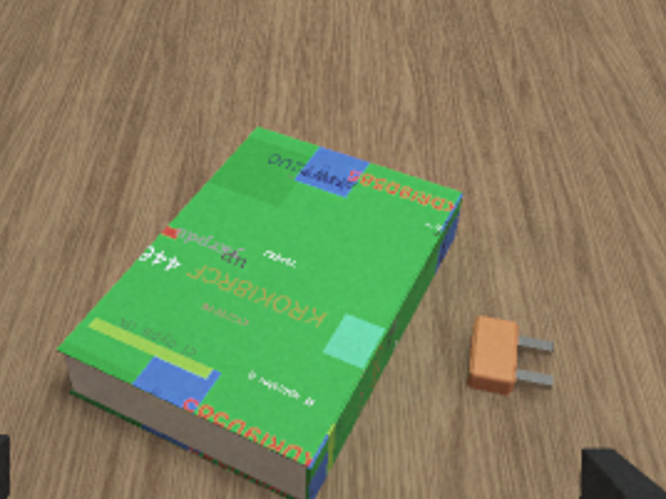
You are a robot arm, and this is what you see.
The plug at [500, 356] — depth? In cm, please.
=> 44.2
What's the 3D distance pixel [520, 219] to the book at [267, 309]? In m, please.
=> 0.189
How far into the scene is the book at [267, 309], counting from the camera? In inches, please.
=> 16.8
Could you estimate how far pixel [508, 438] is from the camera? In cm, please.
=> 42.4
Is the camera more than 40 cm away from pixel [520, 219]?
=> Yep
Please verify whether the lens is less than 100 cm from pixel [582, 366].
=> Yep
